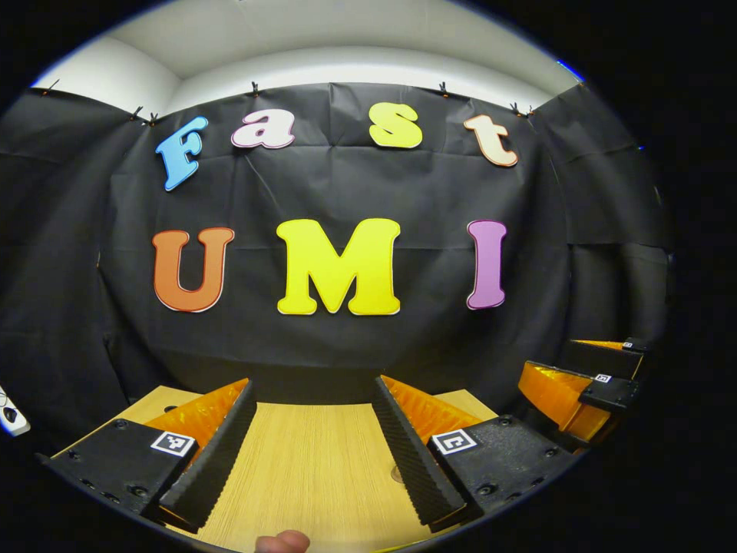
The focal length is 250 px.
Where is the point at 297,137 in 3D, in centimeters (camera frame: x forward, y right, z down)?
(36.6, -11.3, -28.9)

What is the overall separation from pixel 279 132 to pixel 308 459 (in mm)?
622

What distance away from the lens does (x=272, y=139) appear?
353 mm

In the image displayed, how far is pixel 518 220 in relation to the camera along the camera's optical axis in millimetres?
408

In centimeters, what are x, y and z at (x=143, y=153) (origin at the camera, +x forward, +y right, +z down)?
(28.8, -45.1, -31.3)

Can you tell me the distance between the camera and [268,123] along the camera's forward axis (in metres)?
0.350

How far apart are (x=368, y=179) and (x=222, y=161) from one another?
0.859ft

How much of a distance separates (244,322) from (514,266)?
500 mm

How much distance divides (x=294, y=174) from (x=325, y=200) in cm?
7.6

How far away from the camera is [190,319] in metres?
0.322

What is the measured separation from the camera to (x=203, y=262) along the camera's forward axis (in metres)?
0.332

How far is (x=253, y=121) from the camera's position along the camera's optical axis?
0.345 meters

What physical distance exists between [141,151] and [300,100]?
0.369m

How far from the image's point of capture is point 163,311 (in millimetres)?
310

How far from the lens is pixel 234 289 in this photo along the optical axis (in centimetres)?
34.3

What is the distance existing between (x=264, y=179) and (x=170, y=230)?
19.7 centimetres

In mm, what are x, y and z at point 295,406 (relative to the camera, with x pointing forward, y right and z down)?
(372, -120, 268)

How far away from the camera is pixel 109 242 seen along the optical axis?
0.876ft
